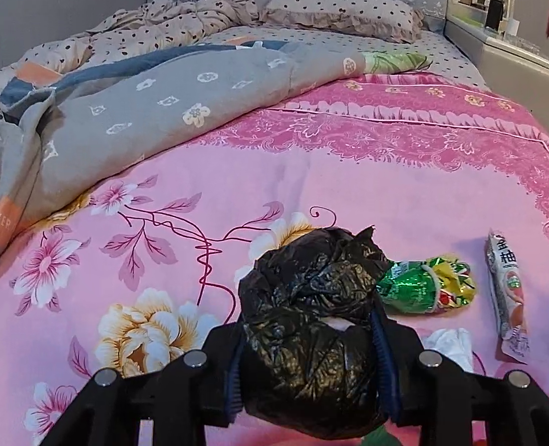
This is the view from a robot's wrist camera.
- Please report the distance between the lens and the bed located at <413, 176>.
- Estimated at 34.8 cm.
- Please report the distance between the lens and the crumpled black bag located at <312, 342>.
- Estimated at 8.5 cm.
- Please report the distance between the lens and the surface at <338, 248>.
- Estimated at 10.9 cm.
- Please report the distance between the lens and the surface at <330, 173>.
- Estimated at 35.9 cm.
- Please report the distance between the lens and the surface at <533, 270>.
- Estimated at 22.7 cm.
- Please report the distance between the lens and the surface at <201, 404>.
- Estimated at 6.4 cm.
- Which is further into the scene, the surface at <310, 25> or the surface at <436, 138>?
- The surface at <310, 25> is further.
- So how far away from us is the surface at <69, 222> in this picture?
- Close to 31.4 cm.
